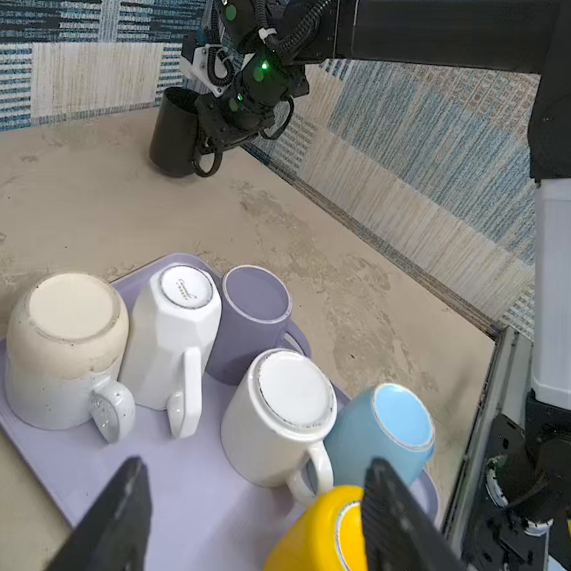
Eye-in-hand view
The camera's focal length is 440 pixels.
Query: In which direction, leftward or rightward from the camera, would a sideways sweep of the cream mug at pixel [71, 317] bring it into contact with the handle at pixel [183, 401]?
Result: Rightward
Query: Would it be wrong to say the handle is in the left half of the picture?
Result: No
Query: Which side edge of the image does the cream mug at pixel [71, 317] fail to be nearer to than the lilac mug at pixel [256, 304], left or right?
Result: Right
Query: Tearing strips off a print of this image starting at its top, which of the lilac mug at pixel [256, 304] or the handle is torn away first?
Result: The lilac mug
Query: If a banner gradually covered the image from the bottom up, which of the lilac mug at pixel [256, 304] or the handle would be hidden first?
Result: The handle
